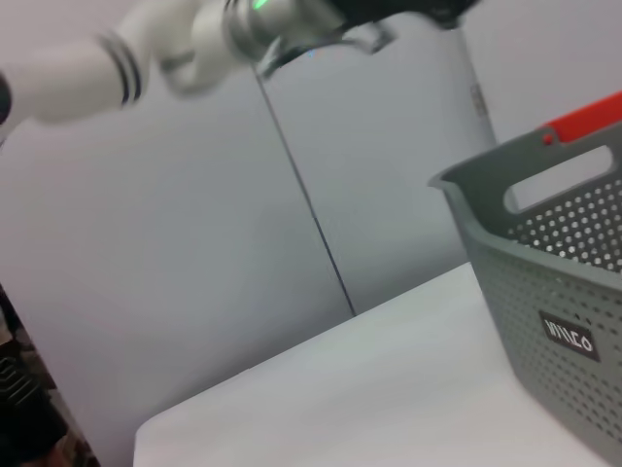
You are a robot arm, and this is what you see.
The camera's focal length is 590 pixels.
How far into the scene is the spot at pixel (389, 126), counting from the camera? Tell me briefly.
Roughly 33.0 inches.
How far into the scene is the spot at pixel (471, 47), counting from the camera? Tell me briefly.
Roughly 31.4 inches.
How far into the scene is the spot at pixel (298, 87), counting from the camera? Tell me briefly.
Roughly 31.6 inches.
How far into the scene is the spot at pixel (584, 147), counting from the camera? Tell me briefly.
Roughly 21.1 inches.
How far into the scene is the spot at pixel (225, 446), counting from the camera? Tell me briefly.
Roughly 24.4 inches.
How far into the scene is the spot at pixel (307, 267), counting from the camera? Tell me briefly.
Roughly 33.2 inches.
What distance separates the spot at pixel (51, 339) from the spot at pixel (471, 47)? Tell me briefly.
Roughly 26.3 inches in a straight line.
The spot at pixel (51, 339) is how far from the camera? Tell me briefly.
29.7 inches from the camera.
